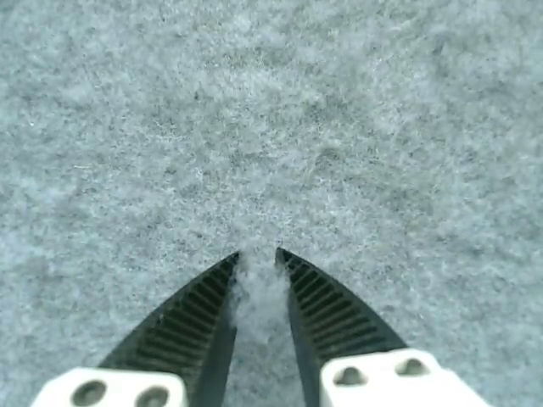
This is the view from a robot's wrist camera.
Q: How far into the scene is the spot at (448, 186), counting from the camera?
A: 5.3 inches
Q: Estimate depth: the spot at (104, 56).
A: 5.6 inches
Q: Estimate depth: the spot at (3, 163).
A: 5.5 inches
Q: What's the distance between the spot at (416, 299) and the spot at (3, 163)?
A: 6.1 inches
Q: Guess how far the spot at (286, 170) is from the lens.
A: 5.4 inches
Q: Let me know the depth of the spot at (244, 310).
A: 5.1 inches
